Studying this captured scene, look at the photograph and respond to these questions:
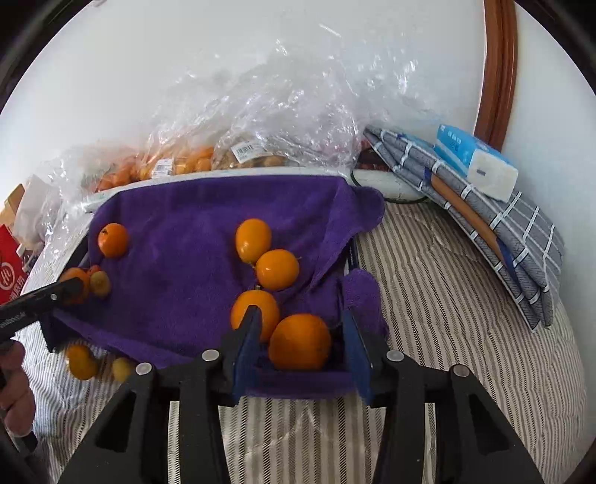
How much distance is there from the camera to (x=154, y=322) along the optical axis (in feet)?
0.524

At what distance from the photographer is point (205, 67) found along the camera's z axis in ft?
0.916

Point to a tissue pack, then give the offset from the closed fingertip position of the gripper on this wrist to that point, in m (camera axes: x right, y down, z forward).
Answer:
(477, 164), offset (0.221, -0.149, 0.082)

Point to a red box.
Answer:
[9,272]

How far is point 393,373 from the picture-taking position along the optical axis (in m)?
0.063

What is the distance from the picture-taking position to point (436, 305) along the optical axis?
170mm

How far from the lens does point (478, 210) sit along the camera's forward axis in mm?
173

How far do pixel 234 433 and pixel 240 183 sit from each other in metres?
0.242

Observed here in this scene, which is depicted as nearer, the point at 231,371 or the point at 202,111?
the point at 231,371

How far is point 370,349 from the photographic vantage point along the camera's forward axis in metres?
0.074

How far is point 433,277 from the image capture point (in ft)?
0.627

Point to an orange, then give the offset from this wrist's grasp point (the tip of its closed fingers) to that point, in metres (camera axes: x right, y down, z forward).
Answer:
(300,343), offset (-0.002, 0.013, -0.010)

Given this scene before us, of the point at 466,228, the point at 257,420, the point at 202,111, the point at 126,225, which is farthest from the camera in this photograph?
the point at 202,111

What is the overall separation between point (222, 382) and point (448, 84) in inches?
21.43

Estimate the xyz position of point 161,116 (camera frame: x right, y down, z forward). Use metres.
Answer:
(-0.263, -0.256, 0.313)

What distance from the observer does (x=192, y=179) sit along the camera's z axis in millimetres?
254

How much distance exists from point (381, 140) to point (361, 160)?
0.139ft

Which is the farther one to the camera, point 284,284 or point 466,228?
point 466,228

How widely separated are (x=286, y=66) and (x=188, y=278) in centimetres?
31.9

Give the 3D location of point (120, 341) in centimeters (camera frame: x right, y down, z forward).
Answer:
(-12.7, 6.2, 11.4)
